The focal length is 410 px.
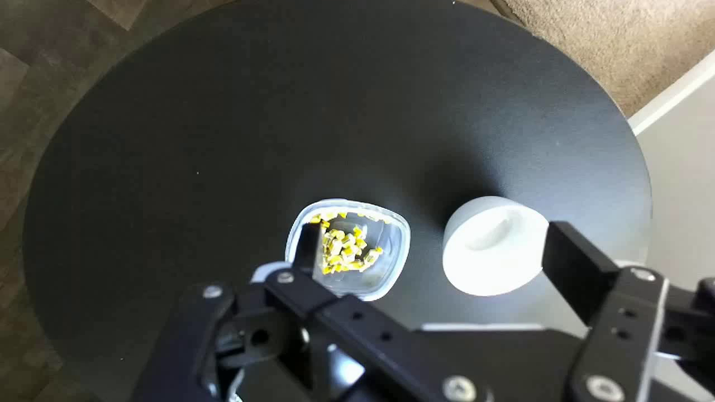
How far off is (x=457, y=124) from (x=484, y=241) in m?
0.220

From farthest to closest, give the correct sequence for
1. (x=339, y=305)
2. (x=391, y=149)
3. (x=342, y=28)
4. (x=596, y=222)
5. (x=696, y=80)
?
(x=696, y=80) → (x=596, y=222) → (x=391, y=149) → (x=342, y=28) → (x=339, y=305)

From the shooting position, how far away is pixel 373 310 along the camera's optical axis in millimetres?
93

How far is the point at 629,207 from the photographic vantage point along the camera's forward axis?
2.197 ft

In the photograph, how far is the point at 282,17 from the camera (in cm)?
47.2

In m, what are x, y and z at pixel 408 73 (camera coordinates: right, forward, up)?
(0.062, 0.520, 0.163)

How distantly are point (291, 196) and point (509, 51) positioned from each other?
13.84 inches

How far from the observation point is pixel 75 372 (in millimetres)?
754

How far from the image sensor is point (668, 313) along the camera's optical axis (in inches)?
4.41

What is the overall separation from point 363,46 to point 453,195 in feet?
0.850

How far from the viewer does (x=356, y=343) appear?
0.272ft

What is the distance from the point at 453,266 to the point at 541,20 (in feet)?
3.634

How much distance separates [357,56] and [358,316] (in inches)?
18.08

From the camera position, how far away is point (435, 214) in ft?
2.098

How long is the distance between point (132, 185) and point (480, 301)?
603 millimetres

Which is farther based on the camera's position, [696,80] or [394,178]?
[696,80]

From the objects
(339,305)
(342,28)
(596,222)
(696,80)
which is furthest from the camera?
(696,80)

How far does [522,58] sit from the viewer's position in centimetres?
52.2

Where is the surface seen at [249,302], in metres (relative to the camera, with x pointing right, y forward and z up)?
(-0.030, 0.112, -0.028)

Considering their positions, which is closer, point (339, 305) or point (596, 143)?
point (339, 305)

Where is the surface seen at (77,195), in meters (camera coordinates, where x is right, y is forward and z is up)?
(-0.389, 0.568, 0.010)

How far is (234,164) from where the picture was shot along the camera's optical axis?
1.852 feet

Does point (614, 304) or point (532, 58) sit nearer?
point (614, 304)
